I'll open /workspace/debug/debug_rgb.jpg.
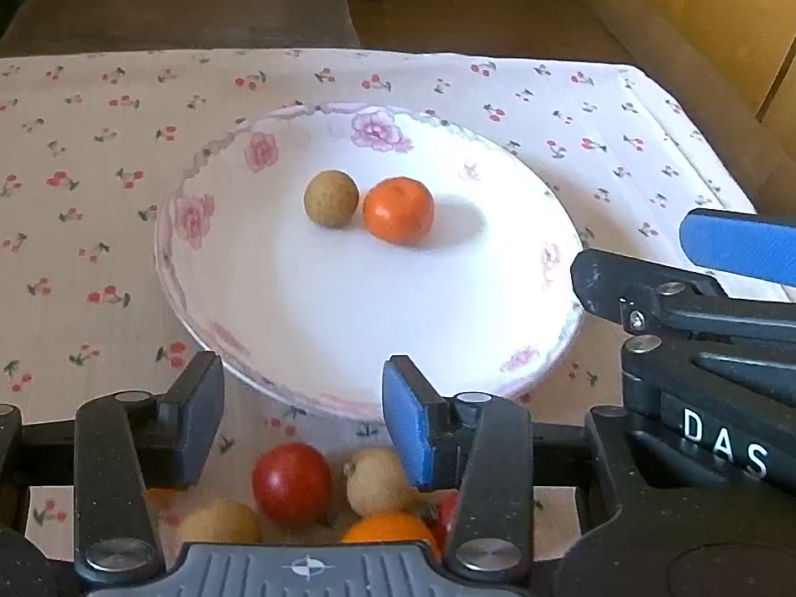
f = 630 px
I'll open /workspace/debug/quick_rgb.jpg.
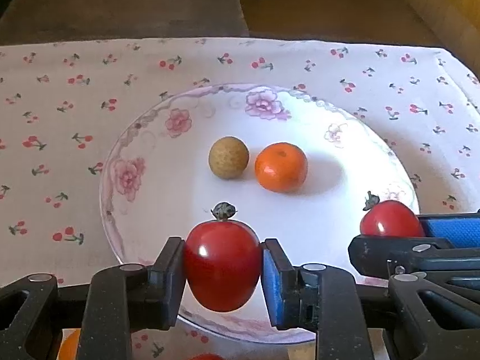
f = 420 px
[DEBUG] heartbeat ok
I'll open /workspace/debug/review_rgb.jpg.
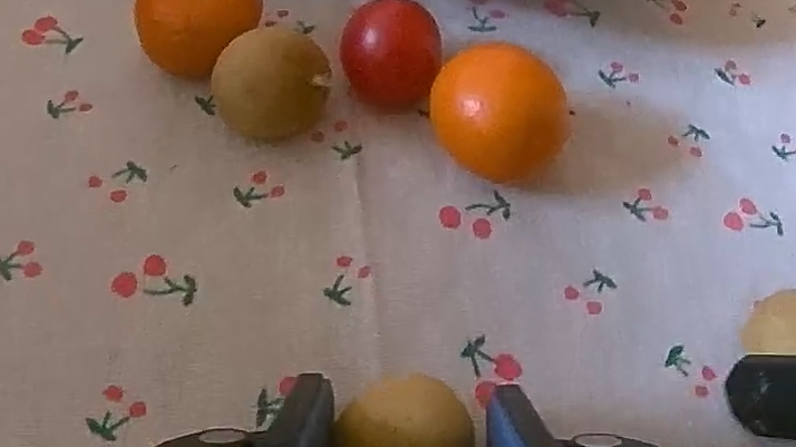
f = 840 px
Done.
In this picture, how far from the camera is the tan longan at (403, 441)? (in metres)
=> Roughly 0.142 metres.
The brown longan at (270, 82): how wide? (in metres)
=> Just about 0.028 metres.
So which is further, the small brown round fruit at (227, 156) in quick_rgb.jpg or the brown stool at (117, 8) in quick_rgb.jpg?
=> Probably the brown stool.
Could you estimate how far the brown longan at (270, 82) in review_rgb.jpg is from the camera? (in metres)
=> That's 0.195 metres.
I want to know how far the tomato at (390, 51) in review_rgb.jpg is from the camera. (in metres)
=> Maybe 0.210 metres.
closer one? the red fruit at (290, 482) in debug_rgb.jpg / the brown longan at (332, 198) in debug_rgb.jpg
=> The red fruit, it seems.
